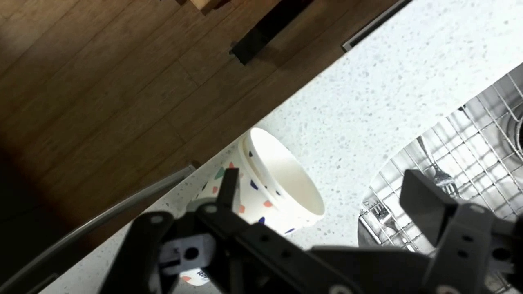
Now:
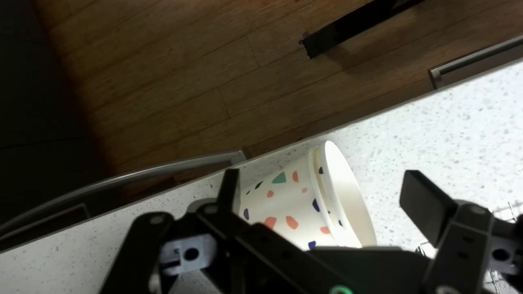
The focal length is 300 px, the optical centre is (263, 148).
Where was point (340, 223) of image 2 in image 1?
[278, 193]
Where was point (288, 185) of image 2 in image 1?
hidden
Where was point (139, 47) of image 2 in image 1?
[72, 99]
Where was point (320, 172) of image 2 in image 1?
[250, 155]
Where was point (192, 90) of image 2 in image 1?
[140, 127]
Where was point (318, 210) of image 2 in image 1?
[256, 189]
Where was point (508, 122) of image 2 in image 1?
[398, 69]
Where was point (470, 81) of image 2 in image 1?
[359, 43]
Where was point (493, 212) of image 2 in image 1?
[413, 147]
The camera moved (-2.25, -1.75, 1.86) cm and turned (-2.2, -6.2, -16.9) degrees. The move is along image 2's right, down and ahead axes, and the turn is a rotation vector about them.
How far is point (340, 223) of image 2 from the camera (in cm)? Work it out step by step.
In image 1: (278, 193)
Lens distortion: small
Without the rotation = (278, 193) rotated by (2.2, 6.2, 16.9) degrees = (298, 189)
Parallax in x = 298 - 340 = -42 px
Pixels from centre = 298 - 263 = 35 px
Depth = (focal length * move right - pixels from centre * move ahead) / parallax = (300 * (-2.25) - 35 * 1.86) / (-42) = (-675 - 65.1) / (-42) = -740.1 / (-42) = 17.6 cm
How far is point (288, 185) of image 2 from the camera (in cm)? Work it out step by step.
In image 1: hidden, so can't triangulate
Depth ≈ 19.6 cm
